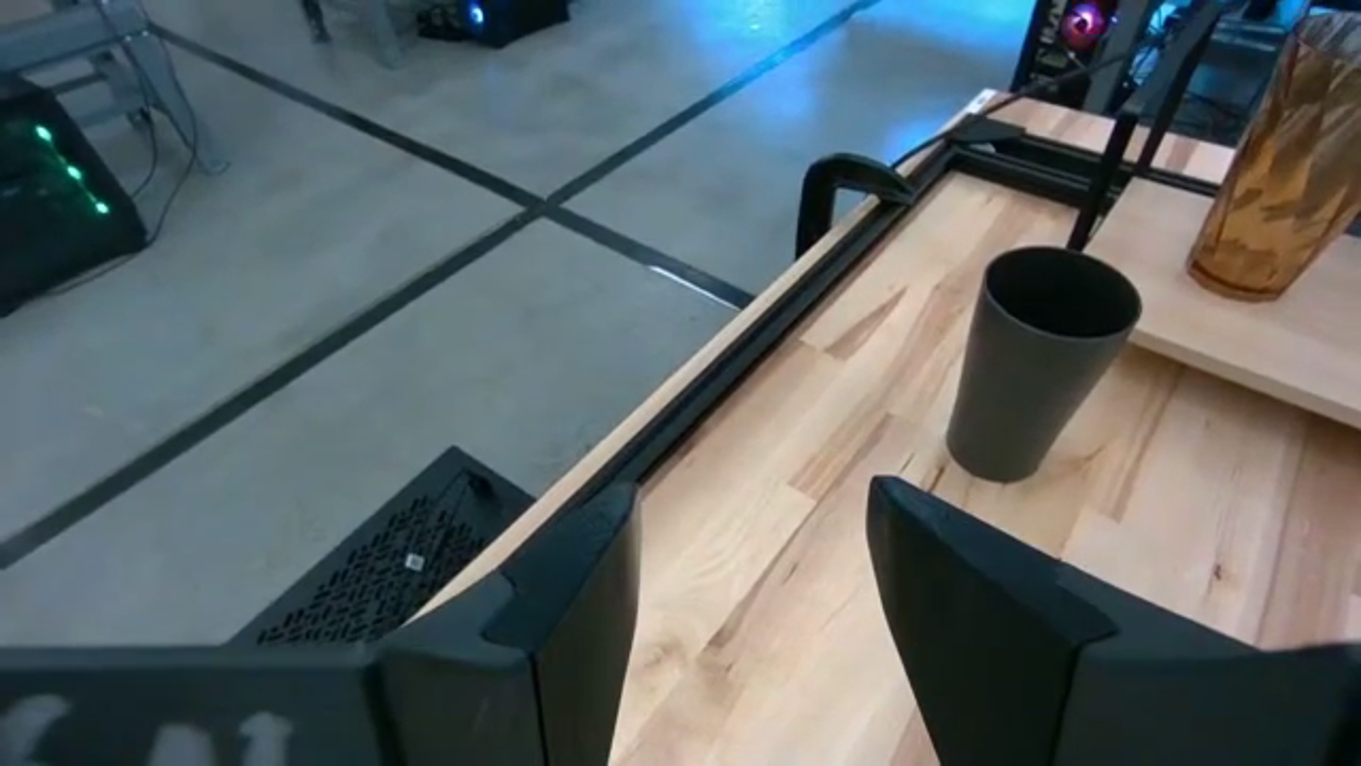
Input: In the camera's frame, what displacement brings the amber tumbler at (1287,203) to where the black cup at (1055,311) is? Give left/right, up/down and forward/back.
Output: 15.7 cm to the left, then 7.0 cm down, then 2.2 cm back
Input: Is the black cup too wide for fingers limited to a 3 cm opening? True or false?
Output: True
